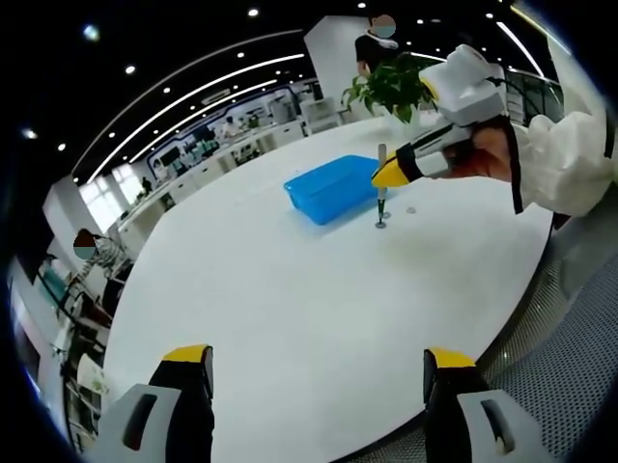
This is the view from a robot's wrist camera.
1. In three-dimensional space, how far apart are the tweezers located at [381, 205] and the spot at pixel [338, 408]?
24.1 cm.
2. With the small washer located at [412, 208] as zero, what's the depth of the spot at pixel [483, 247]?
-9.6 cm.
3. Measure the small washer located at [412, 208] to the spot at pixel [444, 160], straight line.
14.8 cm.
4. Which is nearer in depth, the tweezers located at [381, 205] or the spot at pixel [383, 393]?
The spot at pixel [383, 393].
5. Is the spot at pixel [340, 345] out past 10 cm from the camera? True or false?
True.
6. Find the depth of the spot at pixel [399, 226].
27.7 cm.
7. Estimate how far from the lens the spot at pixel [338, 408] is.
13.4 cm.
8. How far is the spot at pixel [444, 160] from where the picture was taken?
15.5 cm.
